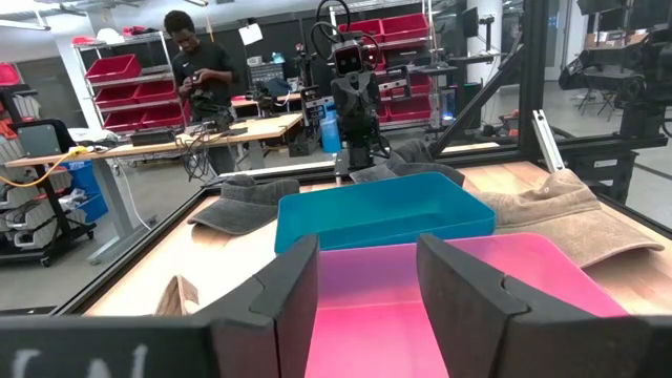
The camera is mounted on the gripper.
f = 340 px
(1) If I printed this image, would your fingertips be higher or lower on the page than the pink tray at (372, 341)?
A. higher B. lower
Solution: A
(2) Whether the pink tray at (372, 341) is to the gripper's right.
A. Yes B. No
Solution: A
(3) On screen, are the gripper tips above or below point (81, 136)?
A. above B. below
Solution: B
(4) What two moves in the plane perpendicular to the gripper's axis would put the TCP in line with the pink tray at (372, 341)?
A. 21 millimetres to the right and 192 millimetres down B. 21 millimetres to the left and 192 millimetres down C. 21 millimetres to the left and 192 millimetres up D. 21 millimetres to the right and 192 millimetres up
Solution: A
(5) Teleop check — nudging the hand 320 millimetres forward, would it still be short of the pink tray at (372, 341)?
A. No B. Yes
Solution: A
